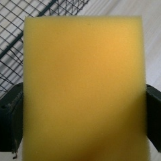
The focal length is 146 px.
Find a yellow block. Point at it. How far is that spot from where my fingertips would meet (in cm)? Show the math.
Where the fingertips would meet: at (80, 90), depth ~ 11.4 cm
Yellow block: at (84, 87), depth ~ 7.6 cm
Ahead = object depth - fingertip depth = 7.6 - 11.4 = -3.8 cm
Right of the fingertips ~ -0.1 cm
Down from the fingertips ~ -0.4 cm
Total distance = sqrt(ahead**2 + right**2 + down**2) = sqrt((-3.8)**2 + (-0.1)**2 + (-0.4)**2) = 3.8 cm
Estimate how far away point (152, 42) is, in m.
0.211
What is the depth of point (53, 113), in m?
0.076
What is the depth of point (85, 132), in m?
0.075
